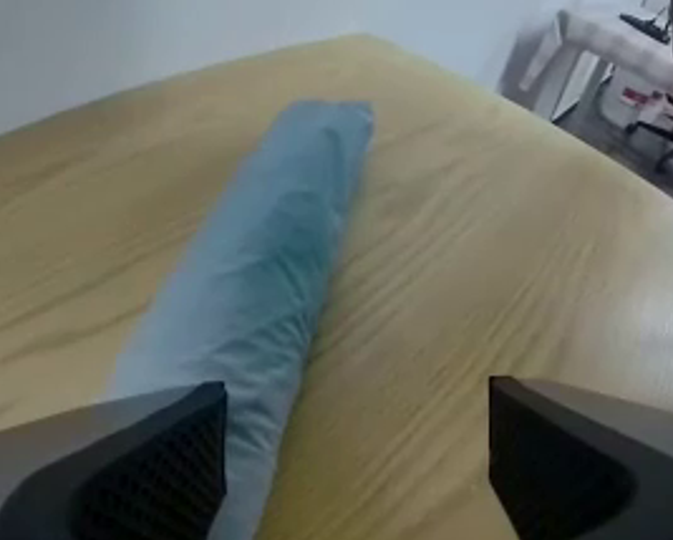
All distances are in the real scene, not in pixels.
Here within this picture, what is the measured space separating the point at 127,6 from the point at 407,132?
275 millimetres

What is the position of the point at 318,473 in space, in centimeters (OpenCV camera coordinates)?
(-0.8, 8.4, 15.4)

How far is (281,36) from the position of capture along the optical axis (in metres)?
0.387

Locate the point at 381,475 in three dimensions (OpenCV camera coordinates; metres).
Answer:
(0.018, 0.087, 0.155)

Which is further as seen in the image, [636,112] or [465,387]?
[636,112]

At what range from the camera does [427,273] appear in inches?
8.61

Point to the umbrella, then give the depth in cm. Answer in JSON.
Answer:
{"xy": [268, 243], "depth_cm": 16.8}

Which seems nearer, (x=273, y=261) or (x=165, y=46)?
(x=273, y=261)

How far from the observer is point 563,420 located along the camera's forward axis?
0.221ft

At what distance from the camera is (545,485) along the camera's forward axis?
2.76 inches

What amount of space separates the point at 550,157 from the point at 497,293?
0.177 meters

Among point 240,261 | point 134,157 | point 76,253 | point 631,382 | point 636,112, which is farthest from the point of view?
point 636,112

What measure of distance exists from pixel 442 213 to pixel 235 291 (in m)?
0.155

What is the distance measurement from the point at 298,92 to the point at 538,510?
1.168 feet

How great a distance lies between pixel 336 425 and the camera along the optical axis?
166 millimetres

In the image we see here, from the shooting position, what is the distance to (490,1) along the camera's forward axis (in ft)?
1.974

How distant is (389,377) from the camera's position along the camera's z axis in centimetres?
18.1

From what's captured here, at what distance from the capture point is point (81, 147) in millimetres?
264
